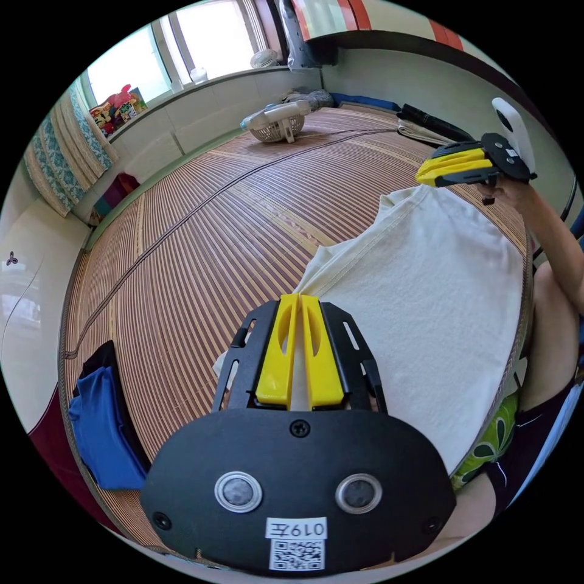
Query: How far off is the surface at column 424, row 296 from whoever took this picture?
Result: 0.203 meters
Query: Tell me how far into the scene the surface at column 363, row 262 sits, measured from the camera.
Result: 0.239 meters
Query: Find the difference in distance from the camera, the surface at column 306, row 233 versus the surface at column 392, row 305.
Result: 0.078 meters
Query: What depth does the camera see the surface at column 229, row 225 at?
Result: 0.334 meters
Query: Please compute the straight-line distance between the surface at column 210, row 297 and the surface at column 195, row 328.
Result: 0.057 meters
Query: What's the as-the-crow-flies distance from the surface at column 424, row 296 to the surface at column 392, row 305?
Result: 0.056 meters
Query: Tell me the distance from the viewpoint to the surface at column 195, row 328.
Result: 0.245 meters
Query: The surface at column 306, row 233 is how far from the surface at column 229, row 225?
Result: 0.173 meters
